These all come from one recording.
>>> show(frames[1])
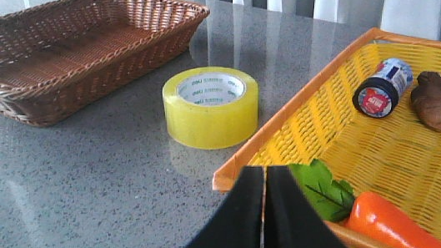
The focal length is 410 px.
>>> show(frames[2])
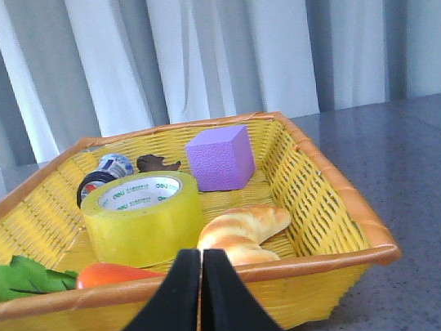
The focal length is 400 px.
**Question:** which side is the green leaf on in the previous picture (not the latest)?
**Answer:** right

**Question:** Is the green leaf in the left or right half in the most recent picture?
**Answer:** left

